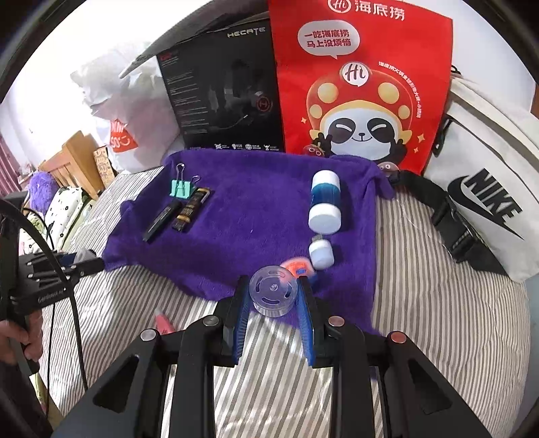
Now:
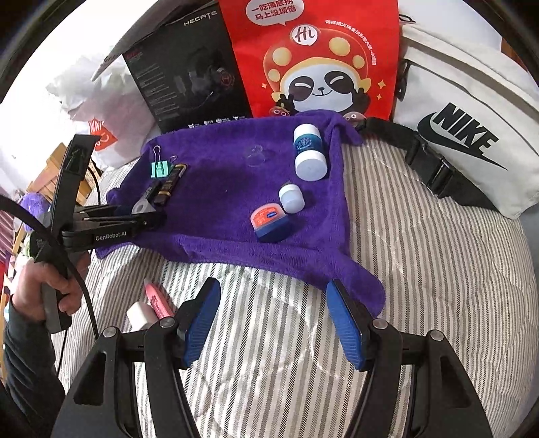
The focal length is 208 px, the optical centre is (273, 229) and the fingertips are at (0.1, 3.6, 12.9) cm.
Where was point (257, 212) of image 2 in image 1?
[286, 265]
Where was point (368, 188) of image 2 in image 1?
[393, 246]
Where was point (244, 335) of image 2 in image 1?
[258, 383]
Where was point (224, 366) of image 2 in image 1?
[234, 408]
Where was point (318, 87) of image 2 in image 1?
[358, 132]
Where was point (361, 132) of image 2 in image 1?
[393, 186]
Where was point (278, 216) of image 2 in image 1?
[307, 273]
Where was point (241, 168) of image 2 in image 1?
[269, 205]
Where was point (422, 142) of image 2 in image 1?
[451, 206]
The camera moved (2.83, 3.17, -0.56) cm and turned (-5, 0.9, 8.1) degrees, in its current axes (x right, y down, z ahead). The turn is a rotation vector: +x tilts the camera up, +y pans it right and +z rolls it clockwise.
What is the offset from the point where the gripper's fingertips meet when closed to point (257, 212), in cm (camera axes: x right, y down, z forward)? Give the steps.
Match in image 1: (286, 265)
Lens distortion: small
Corrected for the turn = (286, 265) rotated by (5, -0.9, -8.1) degrees = (286, 245)
Parallax in y = 245 - 212 = 33 px
Pixels from centre = 245 - 229 = 16 px
Depth = (focal length * move down - pixels from centre * move ahead) / parallax = (208 * 3.17 - 16 * (-0.56)) / 33 = (659.36 - (-8.96)) / 33 = 668.32 / 33 = 20.3 cm
Right of the camera = (x - centre x) * depth / focal length = (257 - 273) * 20.3 / 208 = -1.6 cm
Down from the camera = (y - centre y) * depth / focal length = (212 - 229) * 20.3 / 208 = -1.7 cm
From the fingertips = (right, down, depth) - fingertips = (-1.6, -1.7, 20.3) - (0.1, 3.6, 12.9) = (-1.7, -5.3, 7.4) cm
Between the fingers? no
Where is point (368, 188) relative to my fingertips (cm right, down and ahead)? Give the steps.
Match in image 1: (393, 246)
Lens distortion: too large to triangulate
Depth by eye: about 22.4 cm
Right of the camera: about 11.2 cm
Down from the camera: about -4.9 cm
From the fingertips = (right, down, depth) - fingertips = (11.2, -4.9, 22.4) - (0.1, 3.6, 12.9) = (11.1, -8.5, 9.5) cm
Between the fingers? no
